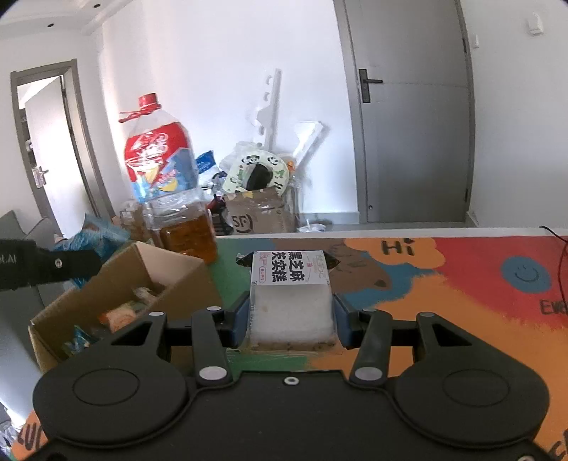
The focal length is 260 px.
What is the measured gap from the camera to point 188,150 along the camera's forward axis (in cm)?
36.6

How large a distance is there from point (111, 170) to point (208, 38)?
1.660 metres

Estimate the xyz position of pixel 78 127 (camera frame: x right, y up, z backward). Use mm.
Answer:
(-2130, 1060, -1837)

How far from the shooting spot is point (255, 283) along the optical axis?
136mm

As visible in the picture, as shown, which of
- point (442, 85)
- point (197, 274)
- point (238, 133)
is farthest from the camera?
point (238, 133)

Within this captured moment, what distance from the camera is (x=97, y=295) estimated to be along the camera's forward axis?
10.79 inches

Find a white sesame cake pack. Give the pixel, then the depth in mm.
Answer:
[292,301], 129 mm

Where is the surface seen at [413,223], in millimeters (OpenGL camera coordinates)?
(930, 79, -1878)

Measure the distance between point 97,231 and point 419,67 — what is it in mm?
1861

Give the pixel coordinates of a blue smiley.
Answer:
(525, 275)

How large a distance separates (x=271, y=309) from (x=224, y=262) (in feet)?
1.090

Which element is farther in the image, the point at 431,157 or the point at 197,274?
the point at 431,157

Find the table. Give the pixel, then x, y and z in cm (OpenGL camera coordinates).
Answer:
[467,304], at (21.8, -8.8, -26.7)

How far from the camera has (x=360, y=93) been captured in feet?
4.985

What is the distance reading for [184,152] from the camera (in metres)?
0.358

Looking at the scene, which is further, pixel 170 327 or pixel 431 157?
pixel 431 157

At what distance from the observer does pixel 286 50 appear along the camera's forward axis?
146.4 centimetres

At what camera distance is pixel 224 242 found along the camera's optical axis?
1.644 feet

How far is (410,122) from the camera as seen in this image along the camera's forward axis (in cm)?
153.3

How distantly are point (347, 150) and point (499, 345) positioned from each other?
1693mm
